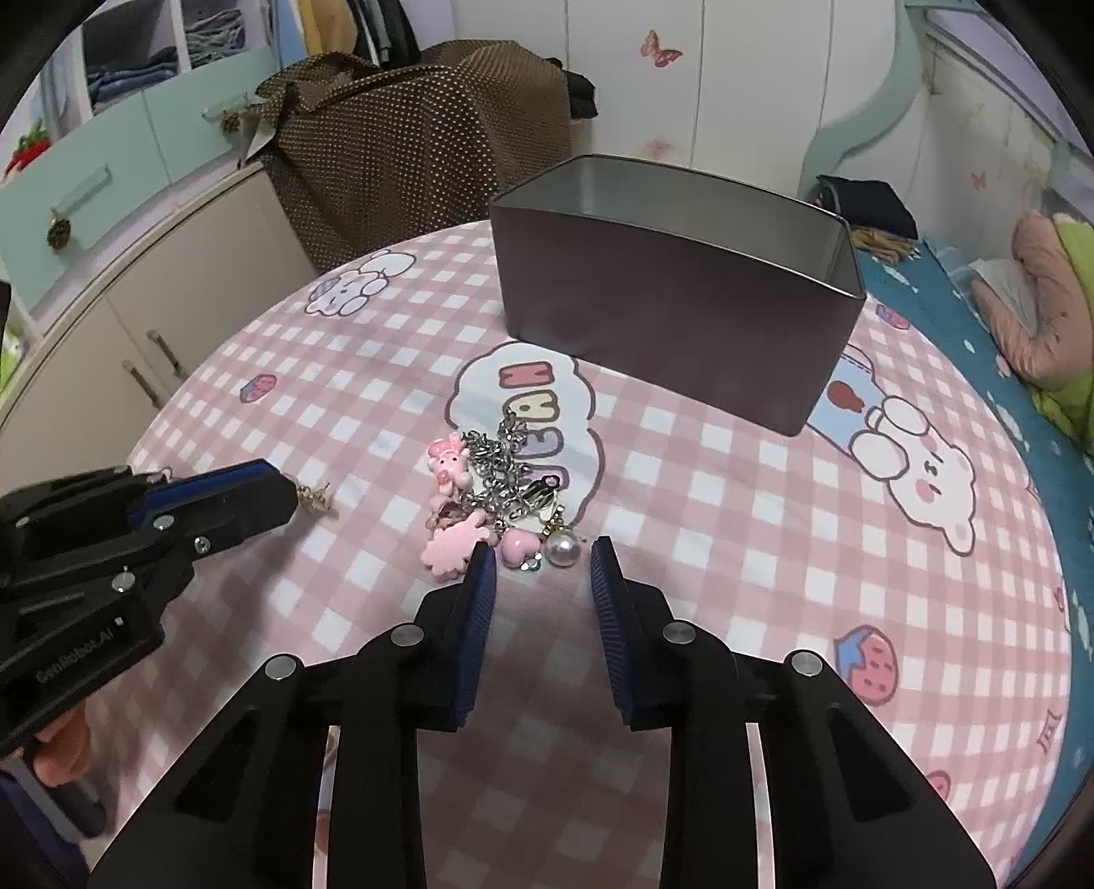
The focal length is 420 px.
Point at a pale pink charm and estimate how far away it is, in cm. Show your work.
Location: (446, 554)
Endpoints: (430, 568), (487, 517)
Size in pixels = √((487 - 430)² + (568 - 517)²) = 76 px
Physical size ≈ 2.5 cm
Depth = focal length × physical size / size in pixels = 420 × 2.5 / 76 = 13.8 cm
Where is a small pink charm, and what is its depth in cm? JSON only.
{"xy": [518, 548], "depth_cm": 13.3}
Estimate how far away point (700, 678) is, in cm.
6.4
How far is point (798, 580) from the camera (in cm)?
11.7
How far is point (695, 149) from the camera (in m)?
1.023
